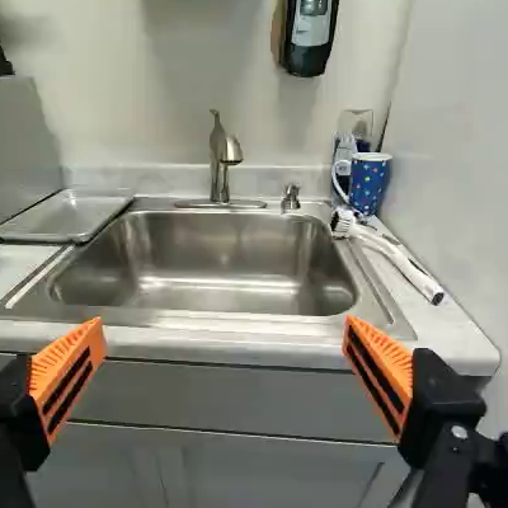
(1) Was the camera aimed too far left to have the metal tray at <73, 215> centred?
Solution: no
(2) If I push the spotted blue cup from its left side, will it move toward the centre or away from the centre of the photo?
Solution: away from the centre
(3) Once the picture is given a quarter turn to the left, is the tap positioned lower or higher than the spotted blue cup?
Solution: lower
